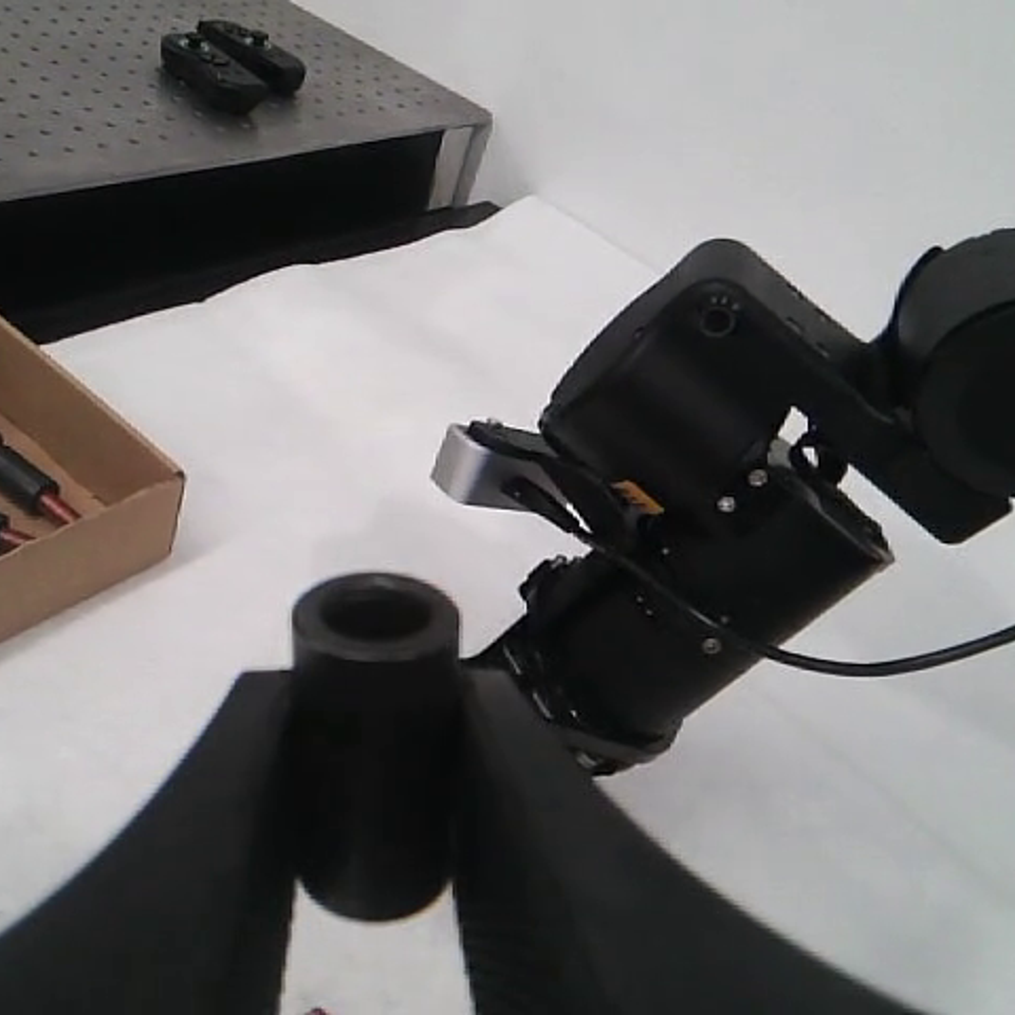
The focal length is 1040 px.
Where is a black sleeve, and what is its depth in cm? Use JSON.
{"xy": [375, 762], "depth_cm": 10.4}
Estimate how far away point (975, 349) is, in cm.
26.5
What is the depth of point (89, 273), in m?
0.661
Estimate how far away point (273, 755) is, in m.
0.095
